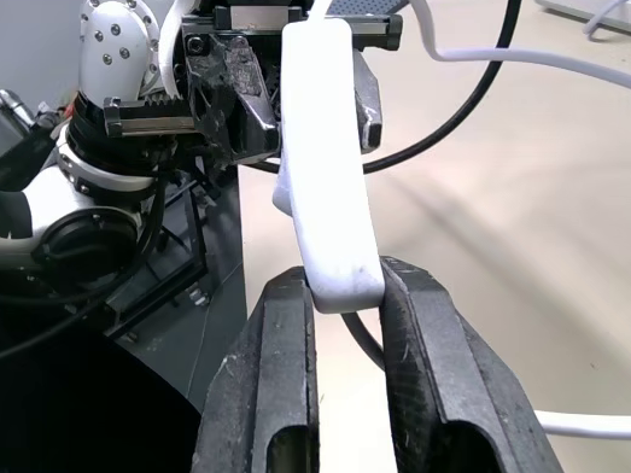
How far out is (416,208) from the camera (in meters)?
0.322

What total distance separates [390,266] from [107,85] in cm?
22.6

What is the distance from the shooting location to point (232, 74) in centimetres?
13.3

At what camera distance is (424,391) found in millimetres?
65

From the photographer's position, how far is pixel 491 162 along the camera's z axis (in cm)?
31.7

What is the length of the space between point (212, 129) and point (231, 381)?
0.101 meters

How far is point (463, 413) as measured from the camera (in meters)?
0.061

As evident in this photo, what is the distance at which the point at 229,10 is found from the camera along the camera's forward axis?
6.37 inches

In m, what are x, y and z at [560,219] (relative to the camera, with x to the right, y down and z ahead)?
(0.130, -0.009, 0.257)

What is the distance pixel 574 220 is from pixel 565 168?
0.043 metres

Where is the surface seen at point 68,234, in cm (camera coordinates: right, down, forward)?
(-15.4, -0.1, 28.8)

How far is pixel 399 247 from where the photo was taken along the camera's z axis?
1.001 ft

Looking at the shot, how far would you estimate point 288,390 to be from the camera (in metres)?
0.063

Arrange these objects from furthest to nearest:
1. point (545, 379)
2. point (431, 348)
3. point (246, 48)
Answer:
point (545, 379)
point (246, 48)
point (431, 348)

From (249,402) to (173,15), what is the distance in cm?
16.8

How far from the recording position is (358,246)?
86 mm

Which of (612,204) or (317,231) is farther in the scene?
(612,204)

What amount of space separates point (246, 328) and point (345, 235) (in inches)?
0.99

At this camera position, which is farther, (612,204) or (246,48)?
(612,204)

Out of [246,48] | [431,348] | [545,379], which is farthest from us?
[545,379]

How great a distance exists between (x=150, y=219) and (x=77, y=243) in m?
0.049

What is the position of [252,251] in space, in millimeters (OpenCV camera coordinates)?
(-51, 12, 383)

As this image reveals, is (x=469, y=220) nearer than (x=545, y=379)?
No
